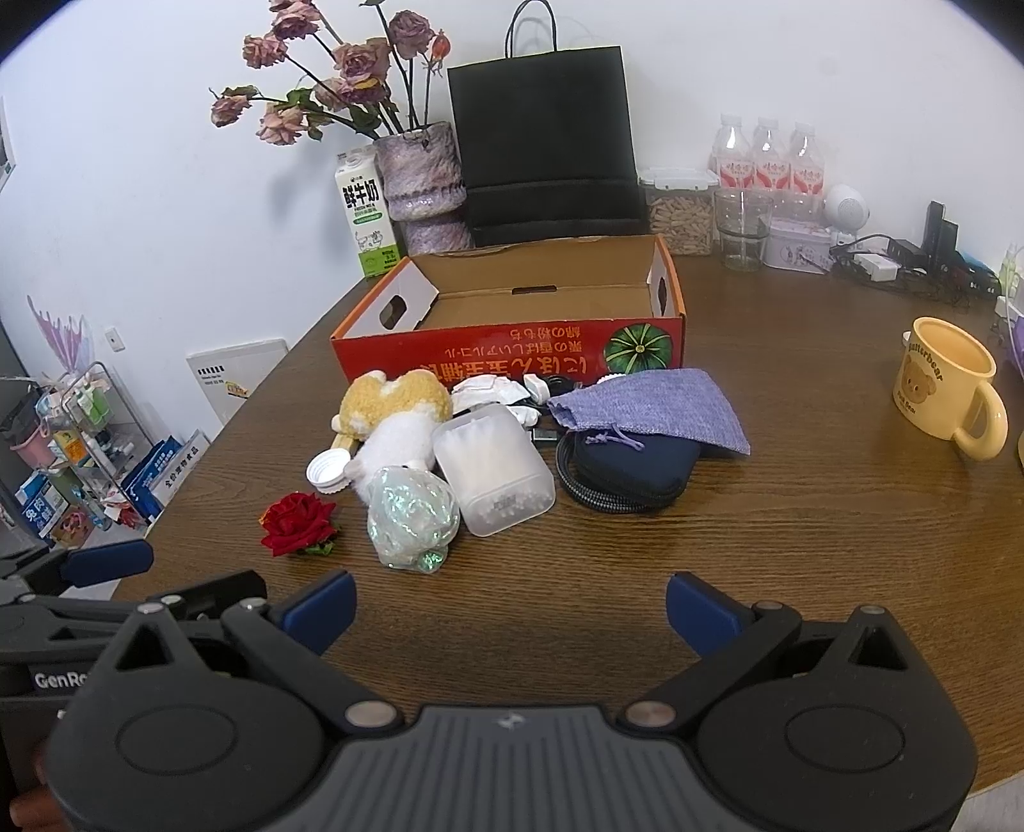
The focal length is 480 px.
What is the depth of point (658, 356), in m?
0.387
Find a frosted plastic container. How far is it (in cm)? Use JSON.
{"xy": [493, 471], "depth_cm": 31.4}
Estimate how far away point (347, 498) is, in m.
0.372
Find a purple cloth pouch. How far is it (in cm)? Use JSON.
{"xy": [653, 407], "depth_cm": 31.6}
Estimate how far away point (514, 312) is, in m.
0.560
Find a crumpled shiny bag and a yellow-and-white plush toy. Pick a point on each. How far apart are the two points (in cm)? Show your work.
Crumpled shiny bag: pixel (413, 516), depth: about 28.1 cm
Yellow-and-white plush toy: pixel (397, 416), depth: about 35.4 cm
Difference across the image: about 7.2 cm
Depth difference = 35.4 - 28.1 = 7.3 cm
Total distance = sqrt(difference across the image^2 + depth difference^2) = sqrt(7.2^2 + 7.3^2) = 10.3 cm
